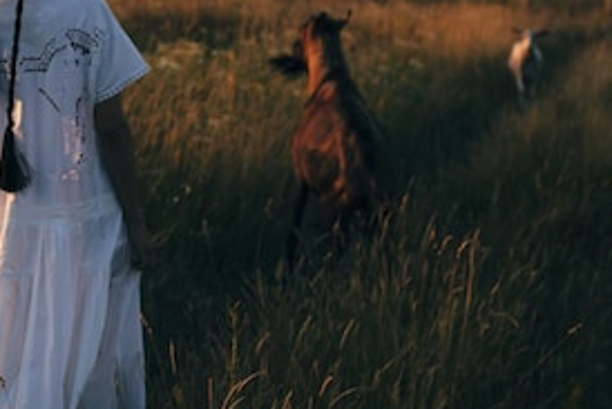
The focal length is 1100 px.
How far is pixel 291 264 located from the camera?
644 cm

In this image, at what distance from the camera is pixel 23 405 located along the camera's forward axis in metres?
3.16

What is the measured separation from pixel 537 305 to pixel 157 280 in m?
1.88

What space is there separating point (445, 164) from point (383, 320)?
5.02 metres

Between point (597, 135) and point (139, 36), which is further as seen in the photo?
point (139, 36)

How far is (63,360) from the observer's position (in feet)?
10.5

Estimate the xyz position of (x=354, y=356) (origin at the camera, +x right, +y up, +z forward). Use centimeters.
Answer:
(18, -58, 429)

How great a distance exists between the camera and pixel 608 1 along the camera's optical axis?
2443 cm

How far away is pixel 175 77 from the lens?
9476 mm

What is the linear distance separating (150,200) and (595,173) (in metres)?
3.81

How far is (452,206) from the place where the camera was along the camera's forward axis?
6.82 metres

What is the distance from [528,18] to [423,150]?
11633 millimetres

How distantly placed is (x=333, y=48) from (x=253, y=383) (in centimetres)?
336

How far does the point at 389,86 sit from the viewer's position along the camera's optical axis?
11.0 m

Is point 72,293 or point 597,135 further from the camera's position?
point 597,135

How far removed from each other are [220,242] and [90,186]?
3.31 m

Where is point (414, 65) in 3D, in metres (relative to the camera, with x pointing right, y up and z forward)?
(1.18, 1.52, 12.06)

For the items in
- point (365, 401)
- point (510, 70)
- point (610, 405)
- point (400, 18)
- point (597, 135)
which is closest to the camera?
point (365, 401)

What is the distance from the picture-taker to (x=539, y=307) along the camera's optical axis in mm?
5507

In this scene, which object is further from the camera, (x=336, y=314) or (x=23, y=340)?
(x=336, y=314)

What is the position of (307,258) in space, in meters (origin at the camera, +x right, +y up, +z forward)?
(0.00, -0.29, 6.05)

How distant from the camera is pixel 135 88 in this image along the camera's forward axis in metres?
8.76

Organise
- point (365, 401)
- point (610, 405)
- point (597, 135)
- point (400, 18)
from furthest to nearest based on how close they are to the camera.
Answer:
point (400, 18)
point (597, 135)
point (610, 405)
point (365, 401)
